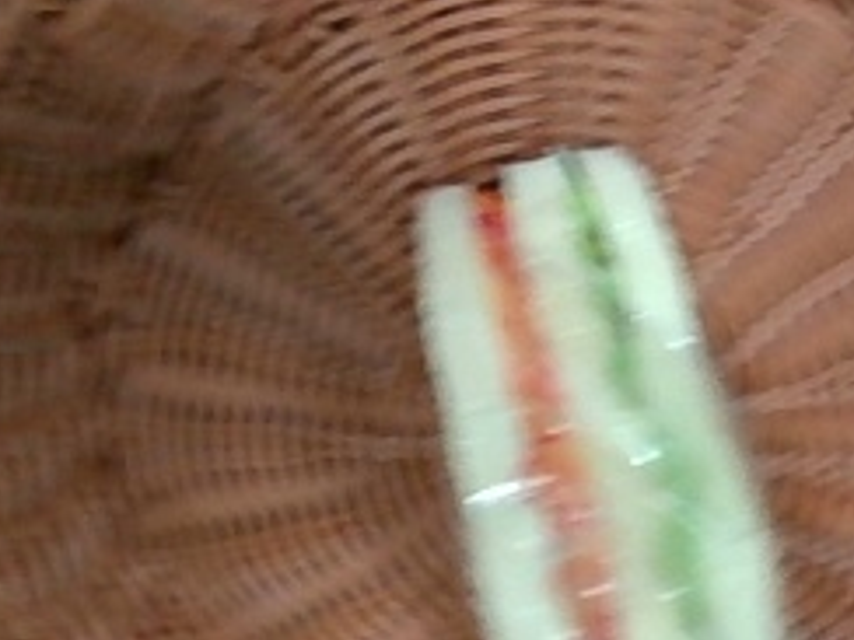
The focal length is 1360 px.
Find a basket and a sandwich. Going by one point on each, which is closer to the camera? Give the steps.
Basket: at (166, 54), depth ≈ 28.7 cm
Sandwich: at (610, 519), depth ≈ 22.2 cm
Comparison: 22.2 < 28.7
Closer: sandwich
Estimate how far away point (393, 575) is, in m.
0.315
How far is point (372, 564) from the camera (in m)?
0.315
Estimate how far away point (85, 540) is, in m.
0.318
